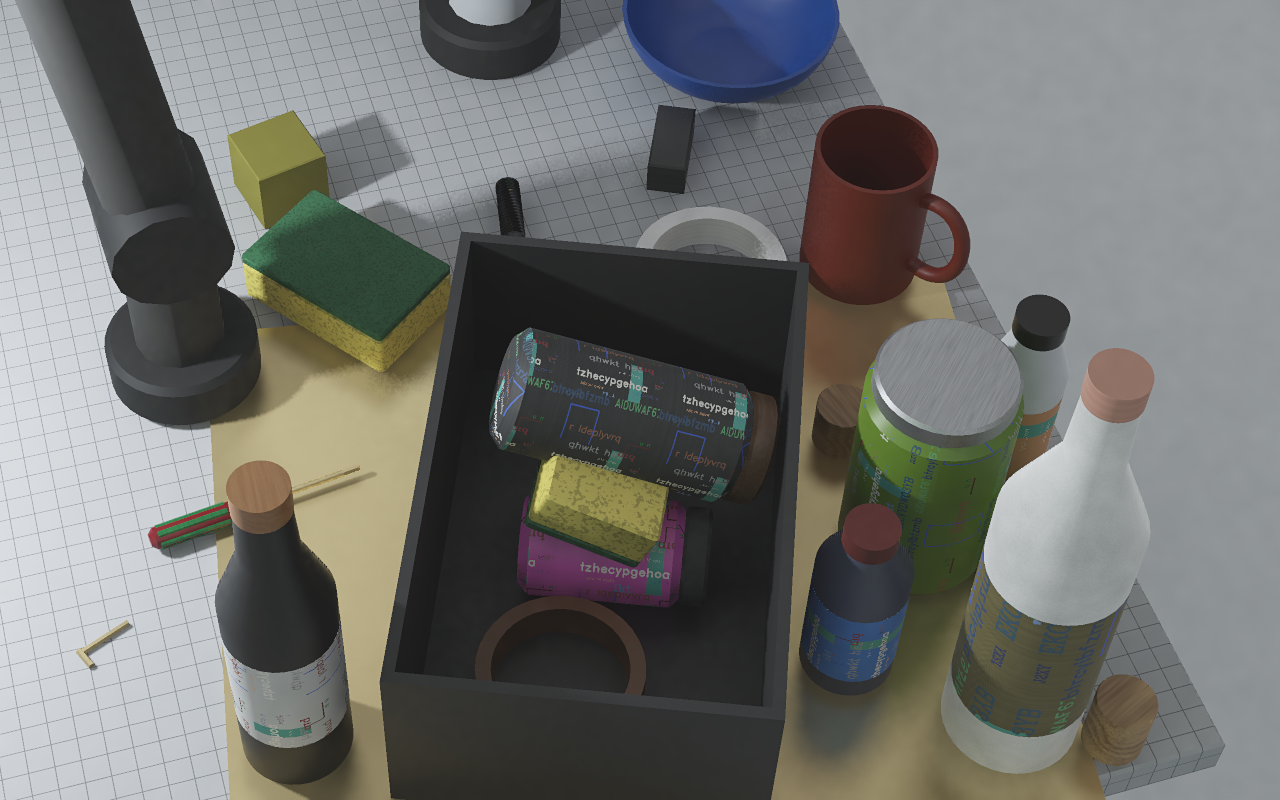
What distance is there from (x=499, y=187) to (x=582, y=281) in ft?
0.56

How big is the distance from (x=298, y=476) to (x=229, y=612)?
0.24 m

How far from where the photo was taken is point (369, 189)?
148.7 centimetres

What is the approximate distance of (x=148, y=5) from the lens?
158.6 cm

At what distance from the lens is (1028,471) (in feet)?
3.61

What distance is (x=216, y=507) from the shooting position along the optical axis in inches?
51.48

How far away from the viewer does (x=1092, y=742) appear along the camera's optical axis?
1237mm

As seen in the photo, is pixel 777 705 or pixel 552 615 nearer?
pixel 777 705

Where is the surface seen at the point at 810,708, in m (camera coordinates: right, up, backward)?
(0.094, -0.170, -1.257)

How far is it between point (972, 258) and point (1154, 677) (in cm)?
131.8

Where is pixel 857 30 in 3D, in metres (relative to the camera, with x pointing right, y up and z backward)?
(0.266, 0.451, -2.781)

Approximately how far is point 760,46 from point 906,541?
458 mm

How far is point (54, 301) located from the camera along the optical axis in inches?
55.83

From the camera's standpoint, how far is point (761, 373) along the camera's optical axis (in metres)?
1.37

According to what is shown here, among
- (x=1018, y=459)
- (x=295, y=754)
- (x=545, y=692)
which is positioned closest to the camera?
(x=545, y=692)

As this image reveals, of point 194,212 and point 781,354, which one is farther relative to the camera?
point 781,354

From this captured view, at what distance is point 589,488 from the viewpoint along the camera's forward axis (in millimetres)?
1221
